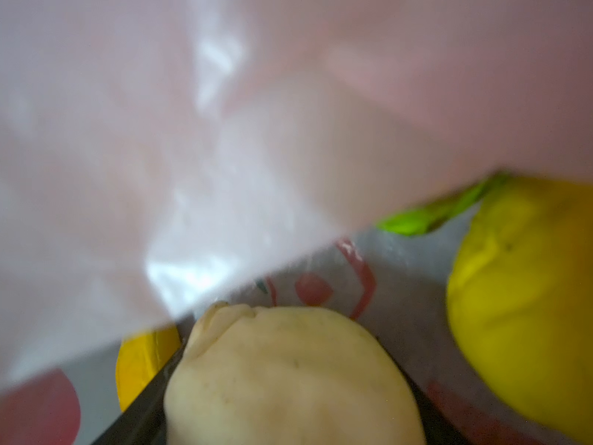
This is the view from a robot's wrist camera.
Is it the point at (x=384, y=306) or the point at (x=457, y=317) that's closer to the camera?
point at (x=457, y=317)

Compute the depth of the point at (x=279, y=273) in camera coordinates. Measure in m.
0.113

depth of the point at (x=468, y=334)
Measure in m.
0.068

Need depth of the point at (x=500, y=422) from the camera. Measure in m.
0.096

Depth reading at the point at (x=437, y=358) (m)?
0.100

